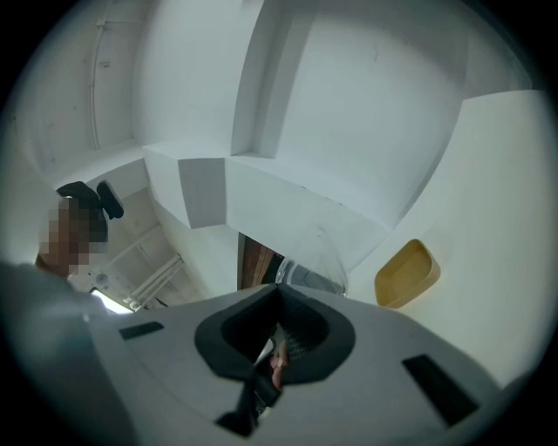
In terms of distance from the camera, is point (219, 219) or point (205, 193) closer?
point (205, 193)

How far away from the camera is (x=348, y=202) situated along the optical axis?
0.432 metres

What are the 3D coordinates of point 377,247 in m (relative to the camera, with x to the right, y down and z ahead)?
(0.382, 0.106, 0.431)

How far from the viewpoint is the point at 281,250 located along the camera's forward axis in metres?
0.677

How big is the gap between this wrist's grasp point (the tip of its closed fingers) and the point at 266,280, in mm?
933

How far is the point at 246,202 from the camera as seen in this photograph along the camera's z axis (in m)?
0.604

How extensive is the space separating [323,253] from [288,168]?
405mm

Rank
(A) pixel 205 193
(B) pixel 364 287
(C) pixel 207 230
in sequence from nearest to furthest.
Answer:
(B) pixel 364 287 < (A) pixel 205 193 < (C) pixel 207 230

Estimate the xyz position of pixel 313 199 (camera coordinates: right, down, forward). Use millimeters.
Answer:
(126, -76, 454)

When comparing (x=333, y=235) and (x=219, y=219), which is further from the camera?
(x=219, y=219)

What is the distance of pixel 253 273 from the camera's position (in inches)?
54.73

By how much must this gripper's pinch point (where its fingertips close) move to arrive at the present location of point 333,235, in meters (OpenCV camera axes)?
(0.227, 0.007, 0.388)

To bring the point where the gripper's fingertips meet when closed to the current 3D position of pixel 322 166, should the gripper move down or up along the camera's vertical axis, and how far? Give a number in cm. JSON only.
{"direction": "up", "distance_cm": 29.3}

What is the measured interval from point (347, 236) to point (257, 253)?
33.19 inches

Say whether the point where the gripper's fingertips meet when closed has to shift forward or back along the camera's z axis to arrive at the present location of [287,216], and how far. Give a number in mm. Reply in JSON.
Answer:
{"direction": "forward", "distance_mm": 437}

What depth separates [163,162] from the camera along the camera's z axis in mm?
500

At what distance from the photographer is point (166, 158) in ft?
1.559

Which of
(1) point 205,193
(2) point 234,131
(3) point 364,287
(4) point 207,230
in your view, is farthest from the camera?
(4) point 207,230

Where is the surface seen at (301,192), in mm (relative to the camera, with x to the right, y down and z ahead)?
(83, -102, 460)

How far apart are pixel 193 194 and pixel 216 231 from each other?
19.24 inches

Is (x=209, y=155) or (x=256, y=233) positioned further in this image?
(x=256, y=233)

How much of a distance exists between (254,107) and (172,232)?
200.3cm

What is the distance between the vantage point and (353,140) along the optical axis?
0.436 metres

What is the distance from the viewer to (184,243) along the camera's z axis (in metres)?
1.608

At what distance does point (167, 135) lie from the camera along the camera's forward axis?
2.046 feet

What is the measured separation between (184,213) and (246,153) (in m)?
0.458

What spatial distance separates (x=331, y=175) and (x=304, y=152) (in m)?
0.158
